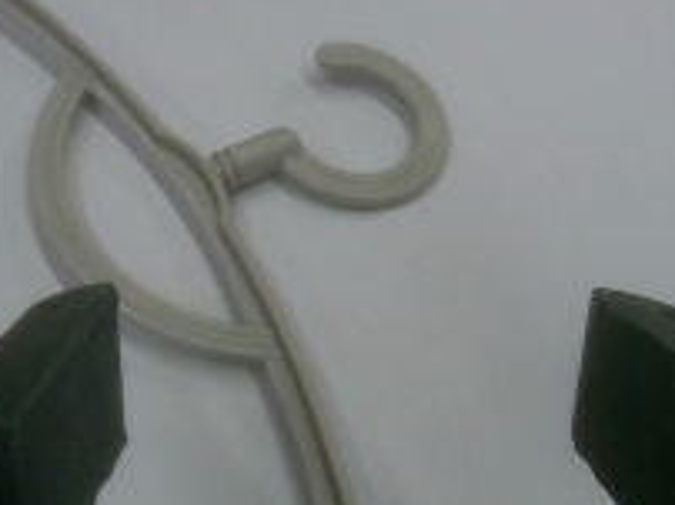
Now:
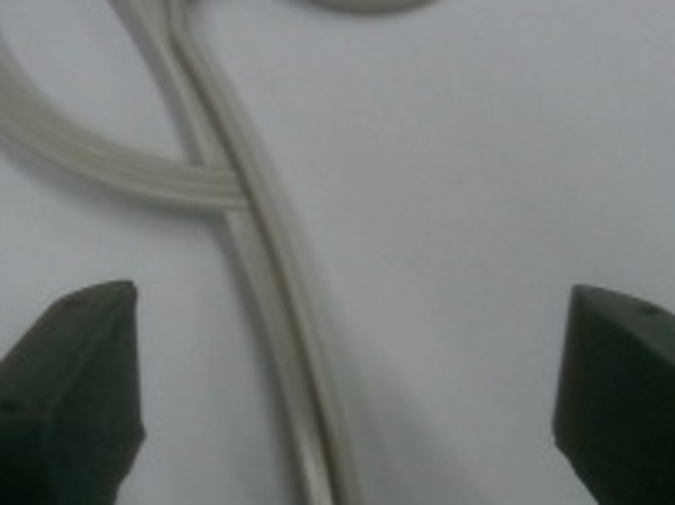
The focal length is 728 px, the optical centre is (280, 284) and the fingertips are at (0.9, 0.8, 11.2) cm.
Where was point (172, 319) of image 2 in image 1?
[224, 442]
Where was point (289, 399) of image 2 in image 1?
[318, 504]
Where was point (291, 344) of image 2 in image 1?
[318, 459]
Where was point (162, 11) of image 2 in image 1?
[211, 208]
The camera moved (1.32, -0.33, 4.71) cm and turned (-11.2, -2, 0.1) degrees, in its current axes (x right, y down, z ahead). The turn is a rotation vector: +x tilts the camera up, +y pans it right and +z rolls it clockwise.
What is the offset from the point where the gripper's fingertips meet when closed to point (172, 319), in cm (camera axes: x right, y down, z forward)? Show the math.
In image 1: (224, 442)
Lens distortion: small
Corrected for the turn = (224, 442) rotated by (11.2, 2, -0.1) degrees = (251, 297)
Shift in x = 251 − 172 = 79 px
Pixels from centre = 251 − 280 = -29 px
Depth = (focal length × move right − pixels from centre × move ahead) ÷ shift = (728 × 1.32 − (-29) × 4.71) ÷ 79 = (960.96 − (-136.59)) ÷ 79 = 1097.55 ÷ 79 = 13.9 cm
Right of the camera = (x − centre x) × depth ÷ focal length = (172 − 280) × 13.9 ÷ 728 = -2.1 cm
Down from the camera = (y − centre y) × depth ÷ focal length = (319 − 284) × 13.9 ÷ 728 = 0.7 cm
Offset = (right, down, depth) − fingertips = (-2.1, 0.7, 13.9) − (0.9, 0.8, 11.2) = (-3.0, -0.1, 2.7) cm
Would the fingertips close on that exact spot? no
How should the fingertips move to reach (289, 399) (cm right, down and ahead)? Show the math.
In image 1: (318, 504)
Lens distortion: small
Corrected for the turn = (318, 504) rotated by (11.2, 2, -0.1) degrees = (342, 356)
Shift in x = 342 − 289 = 53 px
Pixels from centre = 342 − 280 = 62 px
Depth = (focal length × move right − pixels from centre × move ahead) ÷ shift = (728 × 1.32 − 62 × 4.71) ÷ 53 = (960.96 − 292.02) ÷ 53 = 668.94 ÷ 53 = 12.6 cm
Right of the camera = (x − centre x) × depth ÷ focal length = (289 − 280) × 12.6 ÷ 728 = 0.2 cm
Down from the camera = (y − centre y) × depth ÷ focal length = (399 − 284) × 12.6 ÷ 728 = 2.0 cm
Offset = (right, down, depth) − fingertips = (0.2, 2.0, 12.6) − (0.9, 0.8, 11.2) = (-0.7, 1.2, 1.4) cm
Would the fingertips close on that exact spot? maybe
